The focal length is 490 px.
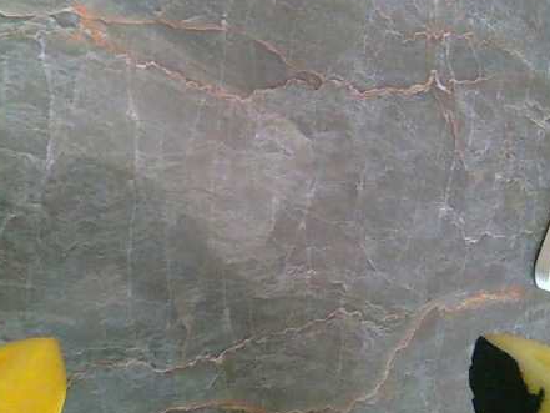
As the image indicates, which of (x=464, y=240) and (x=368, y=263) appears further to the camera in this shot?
(x=464, y=240)

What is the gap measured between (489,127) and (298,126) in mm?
104

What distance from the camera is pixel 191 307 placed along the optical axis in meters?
0.138

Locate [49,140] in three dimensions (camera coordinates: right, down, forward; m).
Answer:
(-0.050, -0.015, 0.106)

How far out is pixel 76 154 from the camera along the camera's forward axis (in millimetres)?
110

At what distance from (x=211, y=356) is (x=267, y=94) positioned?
0.255 feet

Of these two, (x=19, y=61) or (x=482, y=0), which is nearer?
(x=19, y=61)

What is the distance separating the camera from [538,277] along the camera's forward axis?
0.257 meters

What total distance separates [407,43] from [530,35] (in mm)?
82

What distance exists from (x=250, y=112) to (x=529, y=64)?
0.490 feet

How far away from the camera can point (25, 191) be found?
0.105m

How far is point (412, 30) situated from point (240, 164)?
0.081 m

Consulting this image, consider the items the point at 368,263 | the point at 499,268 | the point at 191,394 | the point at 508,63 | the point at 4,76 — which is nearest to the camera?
the point at 4,76

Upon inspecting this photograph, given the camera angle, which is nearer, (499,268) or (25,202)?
(25,202)

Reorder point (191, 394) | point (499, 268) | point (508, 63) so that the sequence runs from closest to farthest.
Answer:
point (191, 394) < point (508, 63) < point (499, 268)

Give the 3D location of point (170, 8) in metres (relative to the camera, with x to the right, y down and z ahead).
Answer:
(-0.025, -0.048, 0.115)

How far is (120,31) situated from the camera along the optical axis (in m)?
0.110

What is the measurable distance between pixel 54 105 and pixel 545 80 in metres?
0.216

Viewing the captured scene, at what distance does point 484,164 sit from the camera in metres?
0.211

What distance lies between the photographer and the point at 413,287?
0.198m

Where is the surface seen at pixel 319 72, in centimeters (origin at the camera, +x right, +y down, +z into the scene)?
(1.4, -4.0, 14.7)

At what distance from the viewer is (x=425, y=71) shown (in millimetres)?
176

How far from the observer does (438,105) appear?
18.4 centimetres
